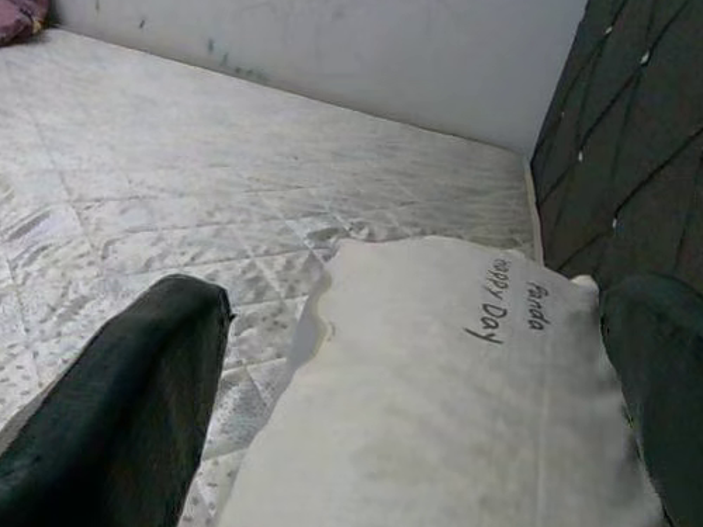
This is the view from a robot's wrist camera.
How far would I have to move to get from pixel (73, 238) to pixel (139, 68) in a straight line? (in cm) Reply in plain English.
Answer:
Measured in 3D, the distance from pixel (73, 238) to pixel (139, 68) is 73.0 centimeters.
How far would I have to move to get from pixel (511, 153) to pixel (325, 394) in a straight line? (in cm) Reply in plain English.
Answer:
Measured in 3D, the distance from pixel (511, 153) to pixel (325, 394) is 102.9 centimeters.
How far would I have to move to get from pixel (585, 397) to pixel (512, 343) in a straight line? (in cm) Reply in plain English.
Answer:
Measured in 3D, the distance from pixel (585, 397) to pixel (512, 343) is 6.7 centimeters.
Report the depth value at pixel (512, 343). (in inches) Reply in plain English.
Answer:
Along the camera's viewing axis, pixel (512, 343) is 18.0 inches out.
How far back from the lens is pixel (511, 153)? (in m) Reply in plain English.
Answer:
From the lens, pixel (511, 153) is about 1.319 meters away.
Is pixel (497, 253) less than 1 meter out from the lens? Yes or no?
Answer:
yes
